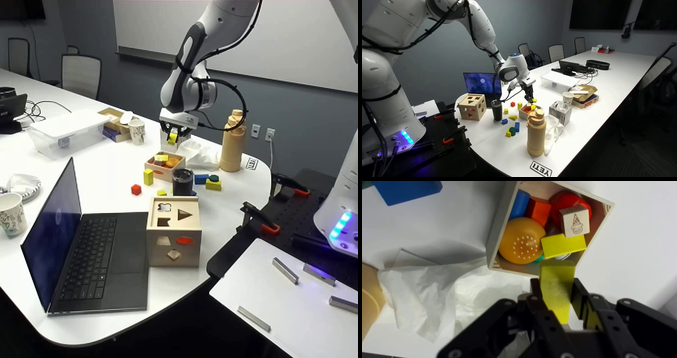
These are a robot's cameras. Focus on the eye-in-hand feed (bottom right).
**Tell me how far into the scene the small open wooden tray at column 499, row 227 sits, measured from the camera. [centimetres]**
22.9 centimetres

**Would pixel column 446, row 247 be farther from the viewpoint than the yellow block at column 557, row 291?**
Yes

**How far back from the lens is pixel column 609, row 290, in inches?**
17.1 inches

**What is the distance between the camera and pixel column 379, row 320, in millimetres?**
321 millimetres

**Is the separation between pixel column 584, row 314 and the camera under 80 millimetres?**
No

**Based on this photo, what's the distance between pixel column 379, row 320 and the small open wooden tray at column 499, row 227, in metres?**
0.283 metres

